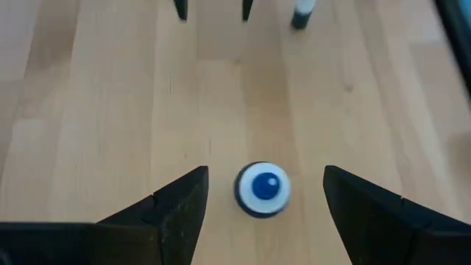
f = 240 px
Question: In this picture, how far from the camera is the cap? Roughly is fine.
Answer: 5 inches

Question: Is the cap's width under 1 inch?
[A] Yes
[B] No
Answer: [A] Yes

